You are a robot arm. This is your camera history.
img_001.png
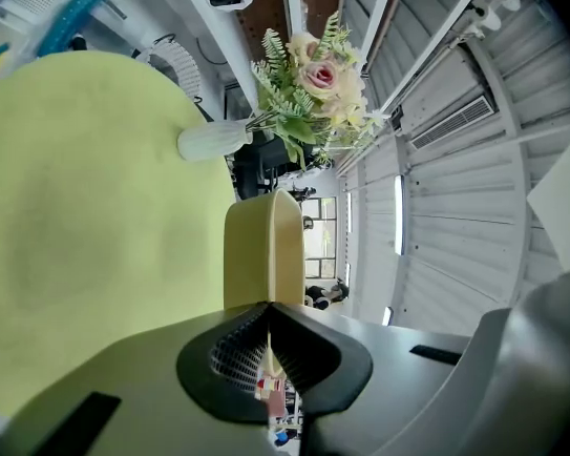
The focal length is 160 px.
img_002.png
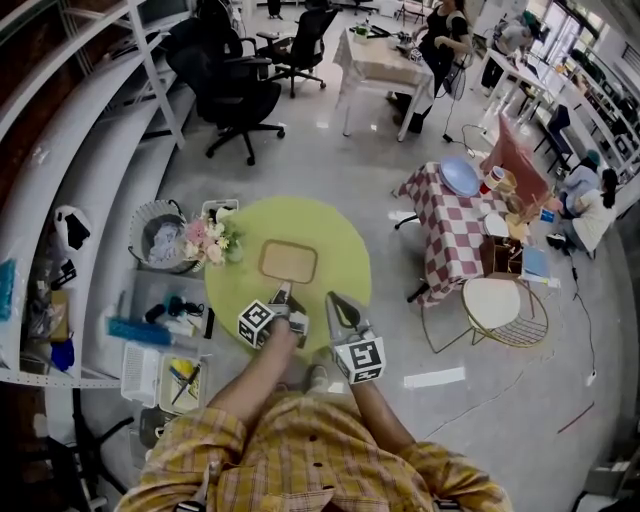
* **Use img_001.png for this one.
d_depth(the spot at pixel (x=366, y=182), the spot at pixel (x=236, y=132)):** 4.26 m
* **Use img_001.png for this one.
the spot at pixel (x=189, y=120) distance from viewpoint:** 0.25 m
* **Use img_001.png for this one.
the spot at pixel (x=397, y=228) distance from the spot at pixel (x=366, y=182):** 2.51 m
